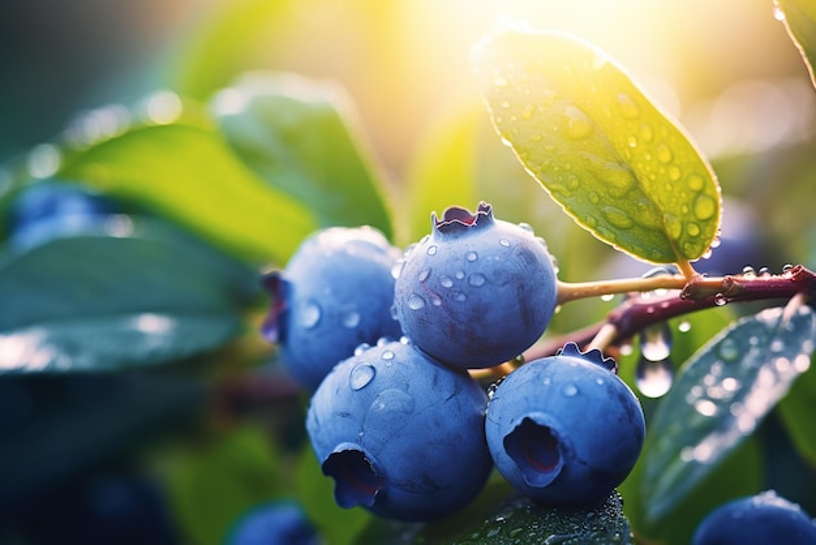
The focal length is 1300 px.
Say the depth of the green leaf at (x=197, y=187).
About 6.2 in
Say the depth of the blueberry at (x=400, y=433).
About 3.9 in
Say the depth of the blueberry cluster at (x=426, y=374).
About 4.0 in
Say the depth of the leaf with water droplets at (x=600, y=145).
About 4.1 in
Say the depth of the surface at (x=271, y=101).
About 5.8 in
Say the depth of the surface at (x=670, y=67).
About 8.4 in
